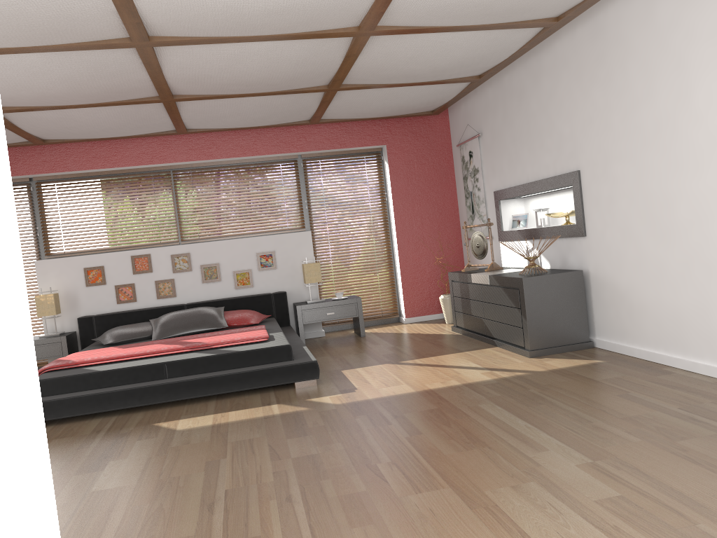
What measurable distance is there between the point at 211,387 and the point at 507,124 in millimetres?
3614

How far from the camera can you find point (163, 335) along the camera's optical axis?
231 inches

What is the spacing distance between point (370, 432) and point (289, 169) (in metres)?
4.53

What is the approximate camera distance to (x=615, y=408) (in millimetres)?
3238

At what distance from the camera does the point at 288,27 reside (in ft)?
12.4

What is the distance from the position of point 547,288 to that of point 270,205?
3.58 m

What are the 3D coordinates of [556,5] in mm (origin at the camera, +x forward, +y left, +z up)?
(3923, -1250, 1665)

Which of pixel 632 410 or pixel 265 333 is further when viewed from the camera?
pixel 265 333

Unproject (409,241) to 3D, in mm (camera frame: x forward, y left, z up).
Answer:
(7304, -605, 325)

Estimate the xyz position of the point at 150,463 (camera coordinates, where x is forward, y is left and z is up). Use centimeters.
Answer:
(321, 107, -100)

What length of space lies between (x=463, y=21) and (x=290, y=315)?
390 cm

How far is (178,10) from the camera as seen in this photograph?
3.30 m

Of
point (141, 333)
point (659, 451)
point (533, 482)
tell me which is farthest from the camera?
point (141, 333)

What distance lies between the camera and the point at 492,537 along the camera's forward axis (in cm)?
204

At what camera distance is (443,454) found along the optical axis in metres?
2.86

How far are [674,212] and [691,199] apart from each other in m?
0.16

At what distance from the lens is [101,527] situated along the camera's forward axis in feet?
8.10

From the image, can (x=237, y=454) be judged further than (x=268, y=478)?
Yes

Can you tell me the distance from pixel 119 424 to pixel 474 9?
3458 mm

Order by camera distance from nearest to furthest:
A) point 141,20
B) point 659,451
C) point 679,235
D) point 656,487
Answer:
point 656,487, point 659,451, point 141,20, point 679,235

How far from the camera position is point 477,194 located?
6.74 metres

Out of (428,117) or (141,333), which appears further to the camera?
(428,117)

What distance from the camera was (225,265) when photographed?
681 centimetres
